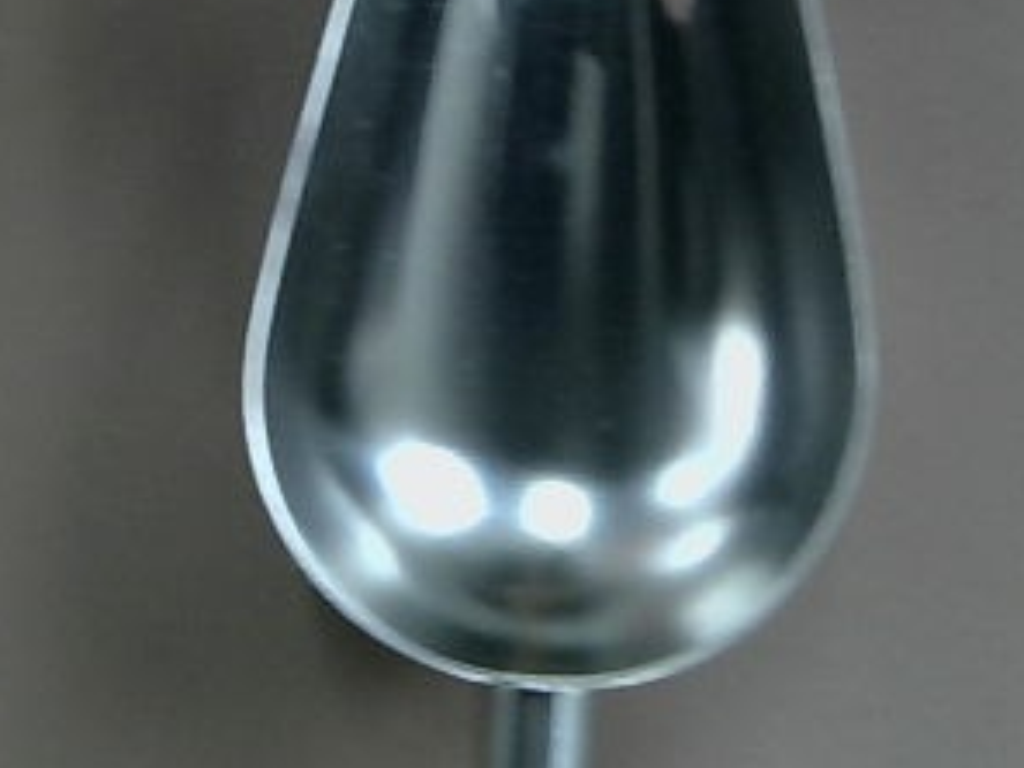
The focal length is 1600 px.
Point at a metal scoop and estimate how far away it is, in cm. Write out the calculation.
Pixel: (555, 326)
Edges: (247, 441), (863, 441)
Apparent size = 863 - 247 = 616 px
True size ≈ 9.9 cm
Depth = focal length · true size / apparent size = 1600 · 9.9 / 616 = 25.7 cm
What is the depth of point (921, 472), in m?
0.284
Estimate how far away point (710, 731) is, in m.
0.289
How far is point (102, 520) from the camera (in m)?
0.304
